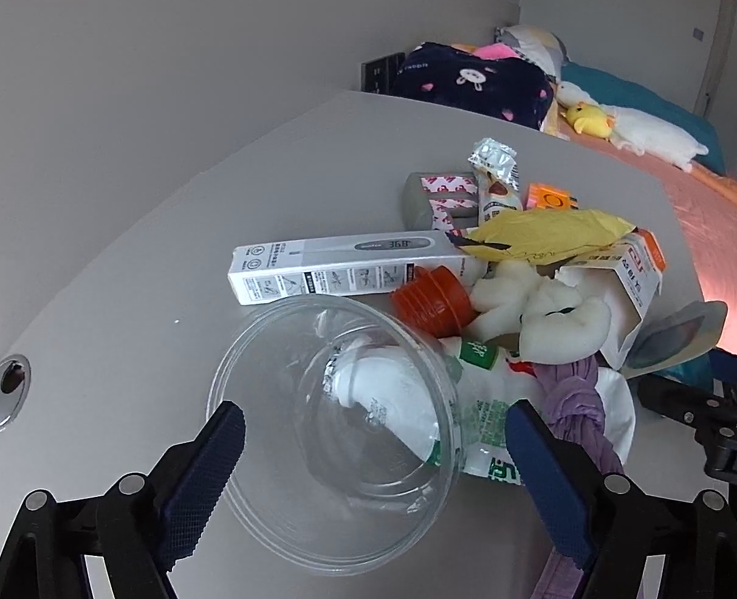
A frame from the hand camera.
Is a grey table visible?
Yes.
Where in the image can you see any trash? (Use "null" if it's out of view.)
(497, 294)
